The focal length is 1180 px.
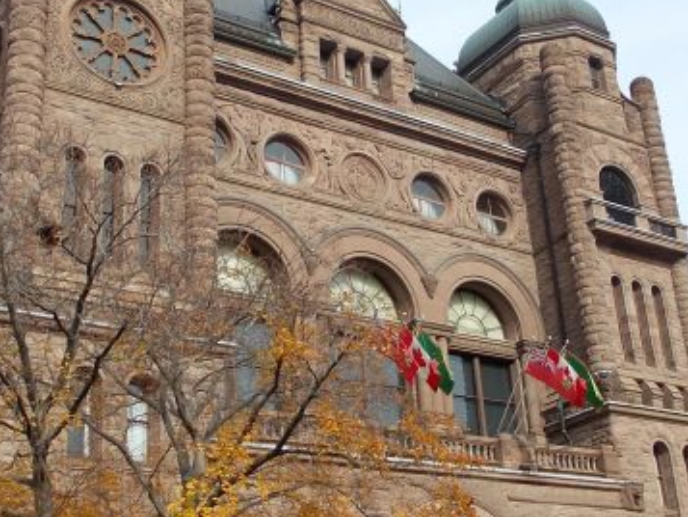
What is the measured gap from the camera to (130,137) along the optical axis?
2400cm

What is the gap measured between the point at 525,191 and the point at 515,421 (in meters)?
6.70

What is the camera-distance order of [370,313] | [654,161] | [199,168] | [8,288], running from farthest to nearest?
[654,161] > [370,313] > [199,168] > [8,288]

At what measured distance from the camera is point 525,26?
34.3 metres

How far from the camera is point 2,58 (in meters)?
24.2

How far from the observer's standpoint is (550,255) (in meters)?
30.7

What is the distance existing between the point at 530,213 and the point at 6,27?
1465cm

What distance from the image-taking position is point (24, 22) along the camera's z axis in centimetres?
2352

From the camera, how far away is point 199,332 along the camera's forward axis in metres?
16.8

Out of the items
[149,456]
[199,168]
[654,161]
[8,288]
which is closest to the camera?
[8,288]

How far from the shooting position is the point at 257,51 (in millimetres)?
28913

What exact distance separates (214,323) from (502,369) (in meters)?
14.7

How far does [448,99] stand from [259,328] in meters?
10.3

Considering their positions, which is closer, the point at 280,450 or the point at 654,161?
the point at 280,450

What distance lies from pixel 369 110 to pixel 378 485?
1147 cm

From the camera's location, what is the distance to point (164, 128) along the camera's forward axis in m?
24.5

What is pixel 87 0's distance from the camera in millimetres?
25156

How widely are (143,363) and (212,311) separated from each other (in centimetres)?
133

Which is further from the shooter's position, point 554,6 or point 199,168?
point 554,6

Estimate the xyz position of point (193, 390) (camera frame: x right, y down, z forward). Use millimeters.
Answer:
(-2010, 1766, 15722)

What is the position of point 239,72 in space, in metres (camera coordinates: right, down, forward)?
(-2.42, -4.33, 27.44)

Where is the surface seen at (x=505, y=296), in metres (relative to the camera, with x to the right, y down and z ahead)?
(4.16, 0.97, 30.14)

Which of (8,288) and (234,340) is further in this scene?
(234,340)
